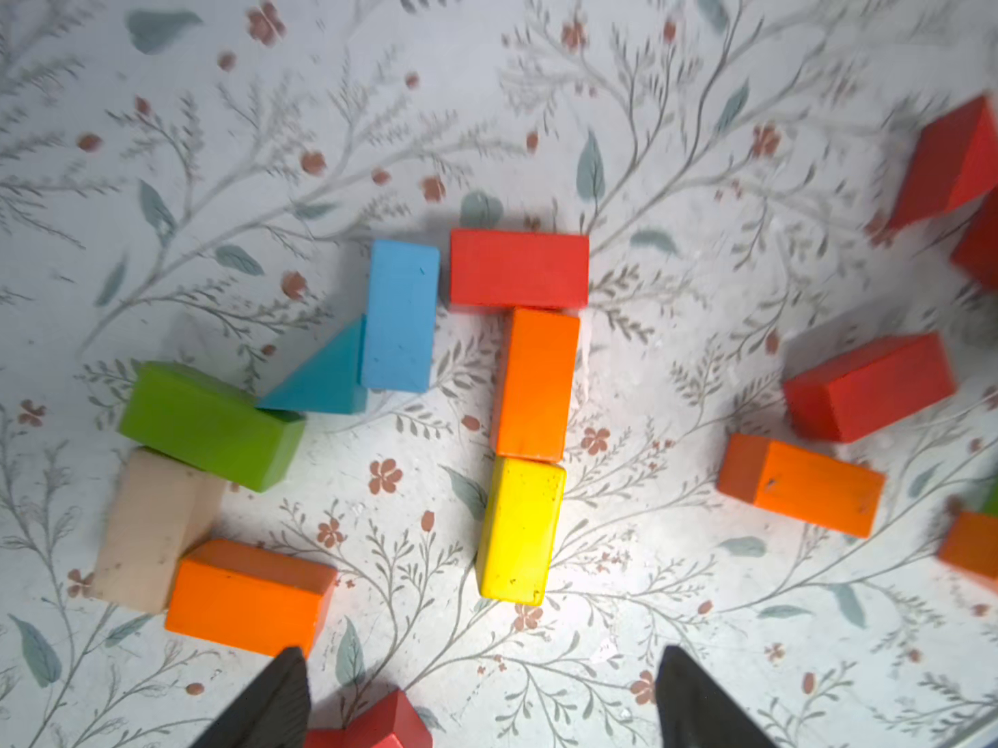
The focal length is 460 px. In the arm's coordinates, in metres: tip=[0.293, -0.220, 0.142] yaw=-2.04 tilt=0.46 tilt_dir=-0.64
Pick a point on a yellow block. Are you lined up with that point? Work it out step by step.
Yellow block: at (513, 561)
Spot straight below the gripper: (457, 516)
Gap right in the image ≈ 0.022 m
Gap up in the image ≈ -0.012 m
Image right, in the arm's axes = (cos(yaw), sin(yaw)) = (cos(-2.04), sin(-2.04)) = (-0.452, -0.892)
Image up, in the arm's axes = (-sin(yaw), cos(yaw)) = (0.892, -0.452)
Move = gap right * image right + gap up * image up = 0.022 * (-0.452, -0.892) + (-0.012) * (0.892, -0.452) = (-0.021, -0.014) m
Goal = tip + move = (0.293, -0.220) + (-0.021, -0.014) = (0.272, -0.234) m
Distance to move = sqrt((-0.021)^2 + (-0.014)^2) = 0.025 m
Lined up (within 0.02 m)? 0.025 >= 0.02, so no
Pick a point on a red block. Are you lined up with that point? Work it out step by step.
Red block: at (886, 379)
Spot straight below the gripper: (457, 516)
Gap right in the image ≈ 0.193 m
Gap up in the image ≈ 0.061 m
Image right, in the arm's axes = (cos(yaw), sin(yaw)) = (cos(-2.04), sin(-2.04)) = (-0.452, -0.892)
Image up, in the arm's axes = (-sin(yaw), cos(yaw)) = (0.892, -0.452)
Move = gap right * image right + gap up * image up = 0.193 * (-0.452, -0.892) + 0.061 * (0.892, -0.452) = (-0.033, -0.200) m
Goal = tip + move = (0.293, -0.220) + (-0.033, -0.200) = (0.260, -0.420) m
Distance to move = sqrt((-0.033)^2 + (-0.200)^2) = 0.203 m
Lined up (within 0.02 m)? 0.203 >= 0.02, so no
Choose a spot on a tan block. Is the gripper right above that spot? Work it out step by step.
Tan block: at (167, 499)
Spot straight below the gripper: (457, 516)
Gap right in the image ≈ -0.117 m
Gap up in the image ≈ 0.016 m
Image right, in the arm's axes = (cos(yaw), sin(yaw)) = (cos(-2.04), sin(-2.04)) = (-0.452, -0.892)
Image up, in the arm's axes = (-sin(yaw), cos(yaw)) = (0.892, -0.452)
Move = gap right * image right + gap up * image up = -0.117 * (-0.452, -0.892) + 0.016 * (0.892, -0.452) = (0.067, 0.097) m
Goal = tip + move = (0.293, -0.220) + (0.067, 0.097) = (0.360, -0.123) m
Distance to move = sqrt(0.067^2 + 0.097^2) = 0.118 m
Lined up (within 0.02 m)? 0.118 >= 0.02, so no
